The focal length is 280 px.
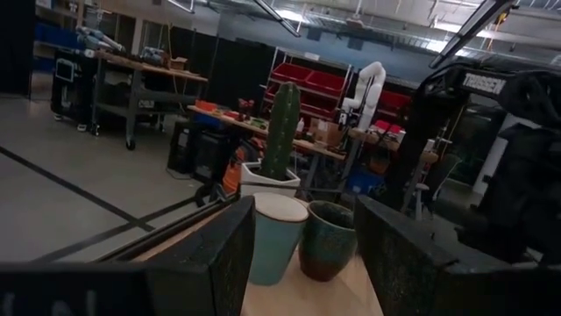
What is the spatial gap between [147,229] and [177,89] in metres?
2.37

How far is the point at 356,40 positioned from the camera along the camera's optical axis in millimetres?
4486

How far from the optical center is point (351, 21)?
411.9 centimetres

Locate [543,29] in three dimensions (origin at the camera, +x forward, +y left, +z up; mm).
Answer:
(3128, -2896, 1453)

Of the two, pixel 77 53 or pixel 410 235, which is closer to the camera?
pixel 410 235

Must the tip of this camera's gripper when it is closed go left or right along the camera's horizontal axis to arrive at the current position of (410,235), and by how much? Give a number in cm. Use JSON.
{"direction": "right", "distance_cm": 2.2}

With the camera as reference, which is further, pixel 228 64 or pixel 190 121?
pixel 228 64

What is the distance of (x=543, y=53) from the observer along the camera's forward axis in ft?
10.96

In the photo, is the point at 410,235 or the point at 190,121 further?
the point at 190,121

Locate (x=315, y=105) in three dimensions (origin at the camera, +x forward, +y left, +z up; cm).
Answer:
(353.8, -40.7, 67.9)

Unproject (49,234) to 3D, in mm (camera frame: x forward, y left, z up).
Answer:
(1657, 1375, -439)

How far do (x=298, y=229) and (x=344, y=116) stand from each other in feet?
7.26

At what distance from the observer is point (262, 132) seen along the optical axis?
8.890ft

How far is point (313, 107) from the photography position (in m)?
3.53

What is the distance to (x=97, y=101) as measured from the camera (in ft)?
10.99

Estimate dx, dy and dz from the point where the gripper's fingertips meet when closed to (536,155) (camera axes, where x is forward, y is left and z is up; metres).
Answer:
(0.210, -0.280, 0.024)

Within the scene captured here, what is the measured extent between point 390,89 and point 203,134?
2286 mm

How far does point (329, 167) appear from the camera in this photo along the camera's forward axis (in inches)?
107.14

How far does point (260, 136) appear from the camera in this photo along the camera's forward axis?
2838mm

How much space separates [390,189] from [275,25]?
4.75 meters

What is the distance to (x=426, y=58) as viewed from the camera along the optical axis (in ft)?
13.84

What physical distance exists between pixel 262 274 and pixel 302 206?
117 mm

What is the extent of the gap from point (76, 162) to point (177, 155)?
2.927 ft

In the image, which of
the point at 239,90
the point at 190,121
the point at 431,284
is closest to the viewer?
the point at 431,284

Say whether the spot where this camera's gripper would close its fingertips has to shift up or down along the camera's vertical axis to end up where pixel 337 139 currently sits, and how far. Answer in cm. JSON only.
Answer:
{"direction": "up", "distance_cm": 21.7}

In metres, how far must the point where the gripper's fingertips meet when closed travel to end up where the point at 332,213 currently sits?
0.41

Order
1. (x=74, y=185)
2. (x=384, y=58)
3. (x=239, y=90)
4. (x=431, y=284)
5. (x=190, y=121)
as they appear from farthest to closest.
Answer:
(x=384, y=58), (x=239, y=90), (x=190, y=121), (x=74, y=185), (x=431, y=284)
